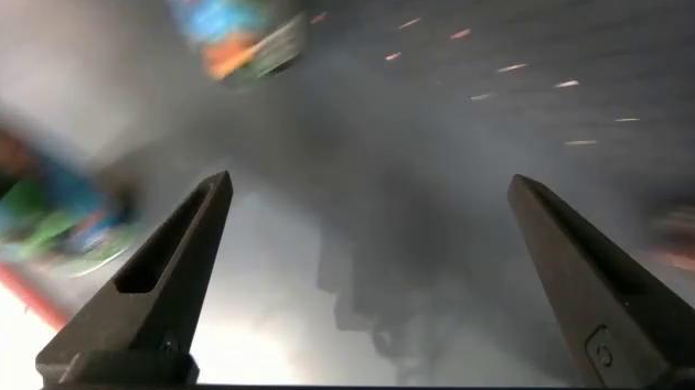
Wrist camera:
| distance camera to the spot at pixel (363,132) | 301 mm |
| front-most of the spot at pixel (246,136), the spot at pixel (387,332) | the spot at pixel (387,332) |
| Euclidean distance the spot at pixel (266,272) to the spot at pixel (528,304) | 188 mm |
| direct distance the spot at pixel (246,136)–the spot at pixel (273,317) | 147 mm |
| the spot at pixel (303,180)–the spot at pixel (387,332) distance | 129 mm |
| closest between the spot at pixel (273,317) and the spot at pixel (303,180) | the spot at pixel (273,317) |
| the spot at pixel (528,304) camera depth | 254 mm |
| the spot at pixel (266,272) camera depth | 260 mm |
